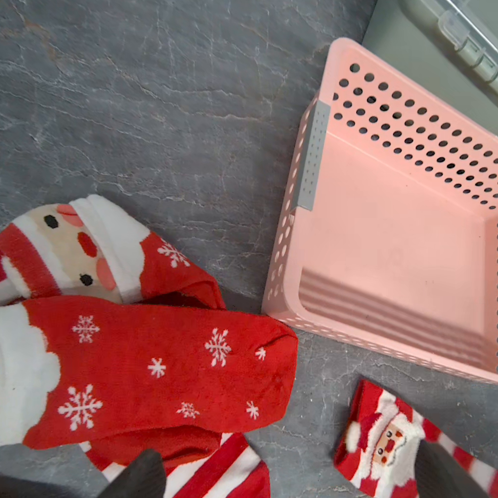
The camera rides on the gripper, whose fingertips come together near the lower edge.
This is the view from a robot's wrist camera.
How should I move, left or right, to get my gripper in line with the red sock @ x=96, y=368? Left.
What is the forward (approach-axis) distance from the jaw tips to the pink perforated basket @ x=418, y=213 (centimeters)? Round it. 29 cm.
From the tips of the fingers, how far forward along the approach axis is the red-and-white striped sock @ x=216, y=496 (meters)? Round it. 0.08 m.
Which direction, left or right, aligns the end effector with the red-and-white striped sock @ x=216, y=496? Left.
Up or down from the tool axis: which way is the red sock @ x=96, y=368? Down.
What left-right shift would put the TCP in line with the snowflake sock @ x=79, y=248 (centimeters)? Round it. Left: 13 cm.
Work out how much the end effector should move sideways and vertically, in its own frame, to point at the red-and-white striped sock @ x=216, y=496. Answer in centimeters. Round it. Left: 5 cm / down: 14 cm.
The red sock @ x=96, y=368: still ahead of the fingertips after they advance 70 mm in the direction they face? Yes.
